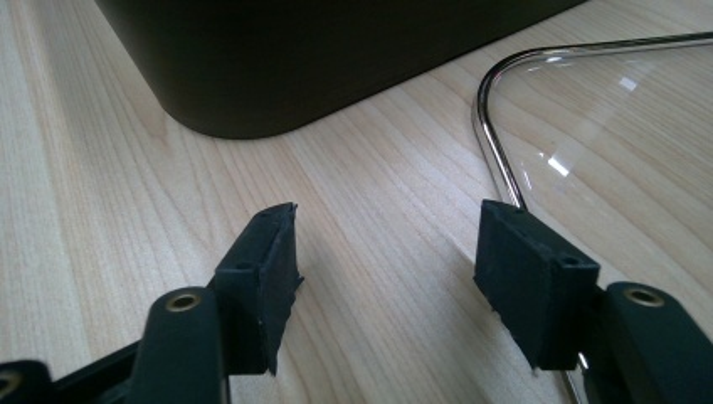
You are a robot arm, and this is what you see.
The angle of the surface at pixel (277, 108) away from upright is 1 degree.
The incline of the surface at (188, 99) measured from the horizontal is 89 degrees.
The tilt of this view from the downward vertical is 31 degrees.
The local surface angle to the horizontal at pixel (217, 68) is 89 degrees.
